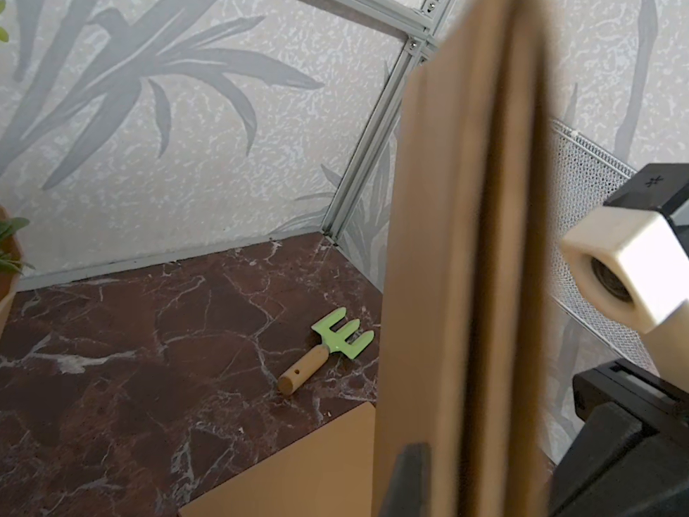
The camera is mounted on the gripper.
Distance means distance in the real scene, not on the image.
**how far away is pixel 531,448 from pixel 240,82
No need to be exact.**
The Euclidean distance from pixel 240,82 to pixel 531,448 measures 613 mm.

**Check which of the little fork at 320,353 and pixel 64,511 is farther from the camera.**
Depth comparison of the little fork at 320,353 and pixel 64,511: the farther is the little fork at 320,353.

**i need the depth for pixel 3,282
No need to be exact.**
The distance from the camera to pixel 3,282 is 329 mm.

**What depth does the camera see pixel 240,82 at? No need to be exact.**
The depth of pixel 240,82 is 616 mm.

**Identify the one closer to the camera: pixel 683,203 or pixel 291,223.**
Looking at pixel 683,203 and pixel 291,223, the camera sits closer to pixel 683,203.

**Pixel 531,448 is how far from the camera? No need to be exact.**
The distance from the camera to pixel 531,448 is 74 mm.

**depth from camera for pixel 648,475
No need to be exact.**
Pixel 648,475 lies at roughly 141 mm from the camera.

